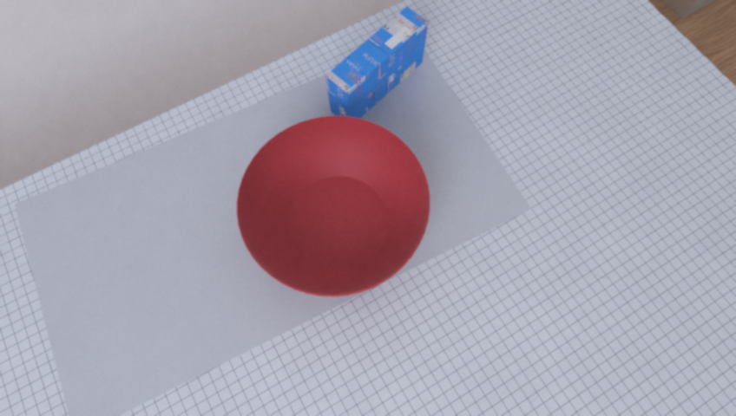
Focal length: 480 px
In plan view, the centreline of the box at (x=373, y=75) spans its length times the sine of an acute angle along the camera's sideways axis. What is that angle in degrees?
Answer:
45°
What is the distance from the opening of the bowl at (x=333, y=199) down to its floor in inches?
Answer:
2.5 in
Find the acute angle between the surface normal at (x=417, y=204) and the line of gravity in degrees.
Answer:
63°
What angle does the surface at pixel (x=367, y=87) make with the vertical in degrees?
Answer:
0°
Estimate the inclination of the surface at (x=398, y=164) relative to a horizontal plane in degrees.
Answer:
63°
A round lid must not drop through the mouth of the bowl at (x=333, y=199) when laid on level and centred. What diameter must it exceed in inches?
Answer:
6.9 in
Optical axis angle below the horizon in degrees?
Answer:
69°
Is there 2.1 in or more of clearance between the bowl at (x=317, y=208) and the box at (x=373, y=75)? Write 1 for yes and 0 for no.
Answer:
0
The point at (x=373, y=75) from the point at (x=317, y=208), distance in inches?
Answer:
5.9 in
